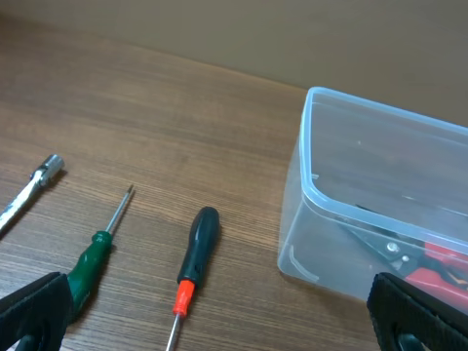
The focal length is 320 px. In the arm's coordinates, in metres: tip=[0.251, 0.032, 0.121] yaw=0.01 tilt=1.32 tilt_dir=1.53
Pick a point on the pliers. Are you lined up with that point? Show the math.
Pliers: pixel (456, 271)
Going straight down, the gripper lands: below the image
Gap right in the image ≈ 0.166 m
Gap up in the image ≈ 0.063 m
Image right, in the arm's axes = (cos(yaw), sin(yaw)) = (cos(0.01), sin(0.01)) = (1.000, 0.010)
Image up, in the arm's axes = (-sin(yaw), cos(yaw)) = (-0.010, 1.000)
Move = gap right × image right + gap up × image up = 0.166 × (1.000, 0.010) + 0.063 × (-0.010, 1.000) = (0.165, 0.065) m
Target = tip + move = (0.251, 0.032) + (0.165, 0.065) = (0.416, 0.097) m
Length of the move = √(0.165² + 0.065²) = 0.177 m
Lined up (within 0.02 m)? 0.177 ≥ 0.02, so no
